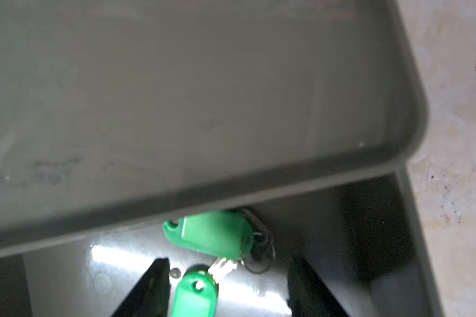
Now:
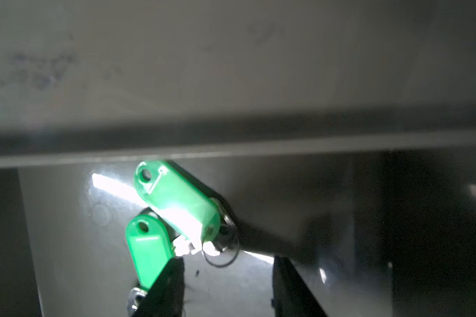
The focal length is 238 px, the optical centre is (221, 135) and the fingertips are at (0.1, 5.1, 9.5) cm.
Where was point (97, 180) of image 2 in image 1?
[96, 251]
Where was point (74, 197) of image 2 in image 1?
[77, 271]
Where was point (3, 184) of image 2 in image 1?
[9, 272]
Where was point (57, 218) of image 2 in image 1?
[60, 295]
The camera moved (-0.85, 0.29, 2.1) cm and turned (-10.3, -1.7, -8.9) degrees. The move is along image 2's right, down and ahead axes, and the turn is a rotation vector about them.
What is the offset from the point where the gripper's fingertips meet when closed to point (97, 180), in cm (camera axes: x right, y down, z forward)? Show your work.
Same point in image 1: (96, 251)
Lens distortion: small
Without the rotation = (96, 251) rotated by (10.3, 1.7, 8.9) degrees = (100, 183)
Shift in x = 100 - 97 = 3 px, too small to triangulate
Estimated depth ~ 12.2 cm
Right of the camera ~ -6.4 cm
Down from the camera ~ 2.1 cm
Offset = (right, down, depth) - fingertips = (-6.4, 2.1, 12.2) - (0.1, 5.1, 9.5) = (-6.5, -3.0, 2.7) cm
Between the fingers? no
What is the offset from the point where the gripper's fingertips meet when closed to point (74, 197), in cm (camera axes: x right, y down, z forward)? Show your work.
Same point in image 1: (77, 271)
Lens distortion: small
Without the rotation = (77, 271) rotated by (10.3, 1.7, 8.9) degrees = (82, 197)
Shift in x = 82 - 74 = 8 px, too small to triangulate
Estimated depth ~ 12.5 cm
Right of the camera ~ -7.7 cm
Down from the camera ~ 3.0 cm
Offset = (right, down, depth) - fingertips = (-7.7, 3.0, 12.5) - (0.1, 5.1, 9.5) = (-7.8, -2.1, 3.0) cm
Between the fingers? no
